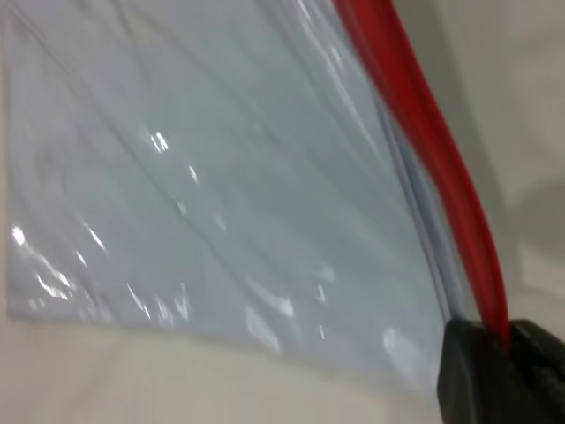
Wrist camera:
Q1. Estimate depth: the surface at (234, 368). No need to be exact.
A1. I'd say 0.22 m.

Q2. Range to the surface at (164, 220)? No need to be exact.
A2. Around 0.24 m.

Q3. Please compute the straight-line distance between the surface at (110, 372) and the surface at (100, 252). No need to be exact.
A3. About 0.05 m apart.

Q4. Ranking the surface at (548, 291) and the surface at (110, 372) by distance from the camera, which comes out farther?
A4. Probably the surface at (110, 372).

